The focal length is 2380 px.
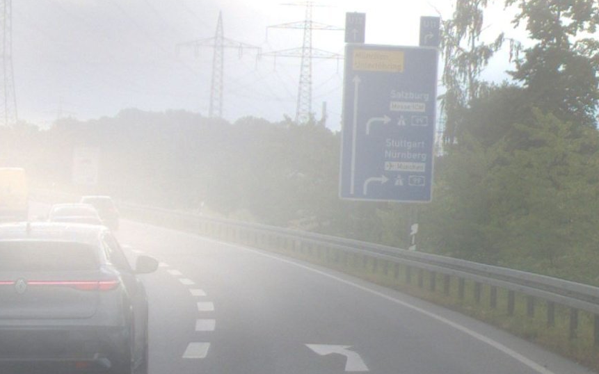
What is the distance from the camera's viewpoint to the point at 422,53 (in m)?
70.7

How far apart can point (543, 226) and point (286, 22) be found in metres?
10.1

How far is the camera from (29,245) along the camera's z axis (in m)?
18.5

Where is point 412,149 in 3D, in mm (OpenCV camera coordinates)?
(3336, -1126, 70732)

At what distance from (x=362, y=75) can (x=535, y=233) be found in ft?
29.5

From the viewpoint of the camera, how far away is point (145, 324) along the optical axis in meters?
18.5

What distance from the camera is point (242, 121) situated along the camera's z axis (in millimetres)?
70484

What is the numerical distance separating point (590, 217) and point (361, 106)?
9048mm

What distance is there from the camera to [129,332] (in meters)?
18.5

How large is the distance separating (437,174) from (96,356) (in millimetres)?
52631

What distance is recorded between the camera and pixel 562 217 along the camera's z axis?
65045mm

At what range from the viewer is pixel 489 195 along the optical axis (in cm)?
7617

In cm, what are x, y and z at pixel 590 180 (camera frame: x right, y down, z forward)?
(798, -17, 6532)

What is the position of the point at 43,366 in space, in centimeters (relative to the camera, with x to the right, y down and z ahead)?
(-199, 139, 1849)

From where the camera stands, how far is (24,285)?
60.6 ft

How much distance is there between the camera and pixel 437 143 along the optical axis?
70794 millimetres

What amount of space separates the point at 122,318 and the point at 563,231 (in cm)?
4663
